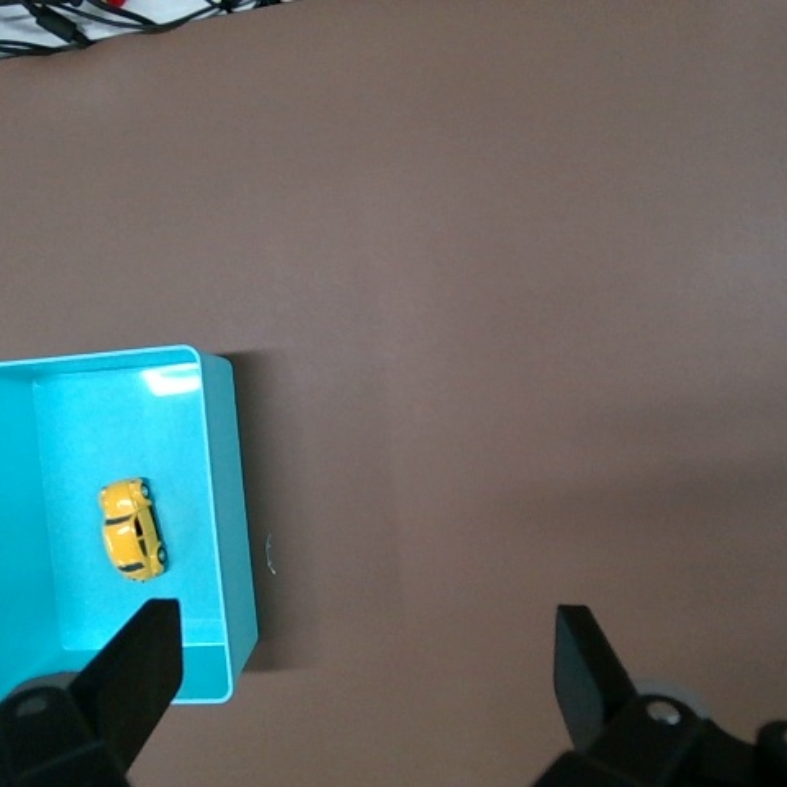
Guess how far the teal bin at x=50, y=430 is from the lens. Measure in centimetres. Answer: 67.6
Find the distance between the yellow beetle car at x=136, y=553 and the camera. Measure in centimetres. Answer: 63.9
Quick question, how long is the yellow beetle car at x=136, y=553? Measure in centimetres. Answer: 10.3
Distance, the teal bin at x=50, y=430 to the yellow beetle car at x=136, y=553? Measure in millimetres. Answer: 168
